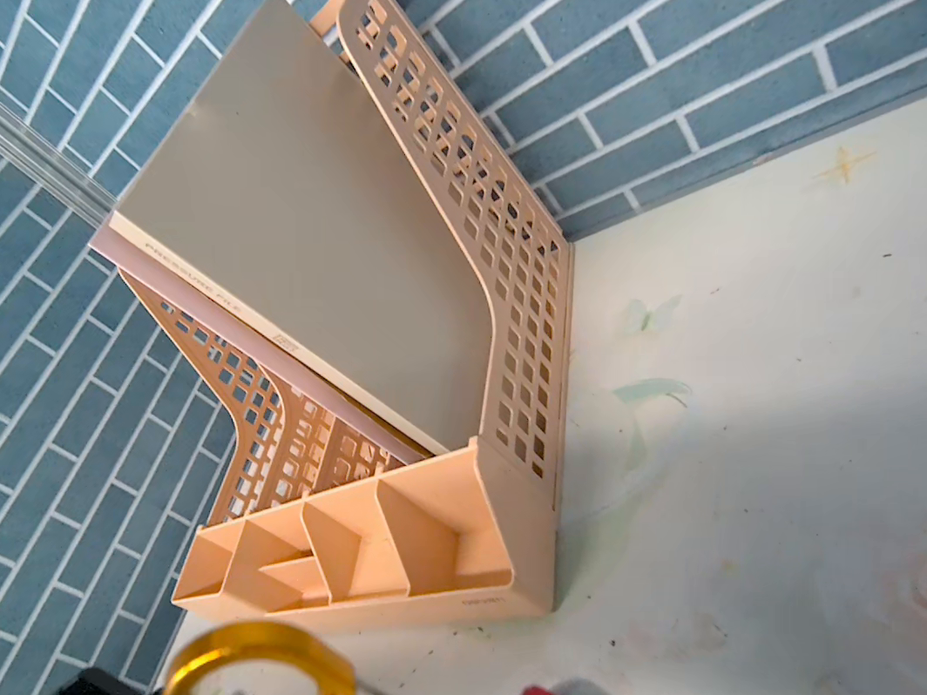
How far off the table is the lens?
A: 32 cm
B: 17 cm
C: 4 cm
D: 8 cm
A
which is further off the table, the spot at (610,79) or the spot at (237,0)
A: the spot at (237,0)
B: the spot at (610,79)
A
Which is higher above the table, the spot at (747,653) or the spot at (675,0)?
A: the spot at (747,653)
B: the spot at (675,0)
B
